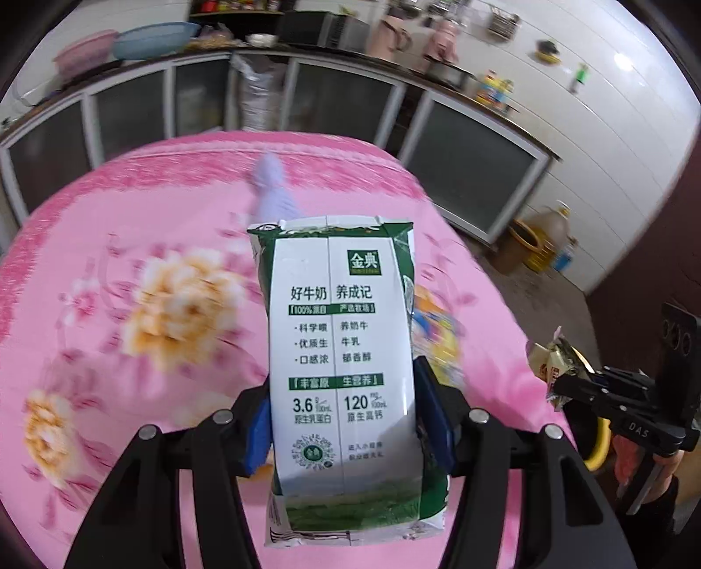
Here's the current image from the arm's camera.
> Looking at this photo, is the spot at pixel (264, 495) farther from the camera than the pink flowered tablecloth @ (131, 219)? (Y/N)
N
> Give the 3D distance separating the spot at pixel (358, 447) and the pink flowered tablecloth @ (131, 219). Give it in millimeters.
389
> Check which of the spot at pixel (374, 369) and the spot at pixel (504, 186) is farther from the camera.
spot at pixel (504, 186)
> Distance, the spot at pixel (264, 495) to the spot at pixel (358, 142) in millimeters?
689
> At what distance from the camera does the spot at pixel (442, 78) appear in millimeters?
866
